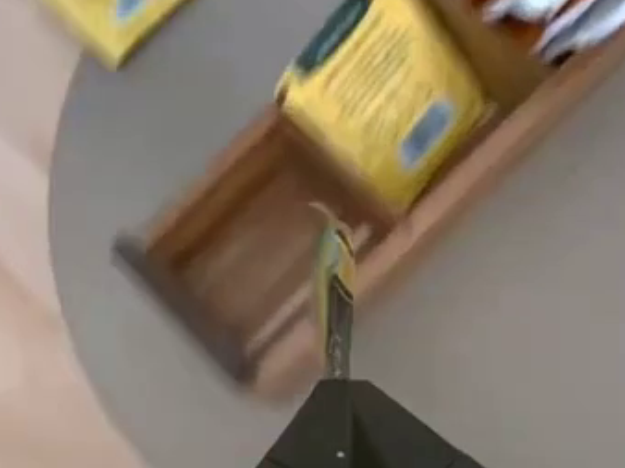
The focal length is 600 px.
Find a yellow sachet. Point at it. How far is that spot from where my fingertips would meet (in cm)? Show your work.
Where the fingertips would meet: pixel (347, 406), depth ≈ 10.9 cm
Yellow sachet: pixel (378, 89), depth ≈ 23.3 cm
Forward = object depth − fingertip depth = 23.3 − 10.9 = 12.4 cm
Right of the fingertips ≈ 2.4 cm
Down from the fingertips ≈ -10.2 cm
Distance = √(forward² + right² + down²) = √(12.4² + 2.4² + (-10.2)²) = 16.2 cm
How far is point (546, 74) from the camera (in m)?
0.217
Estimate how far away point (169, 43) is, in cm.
29.9
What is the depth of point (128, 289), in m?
0.277
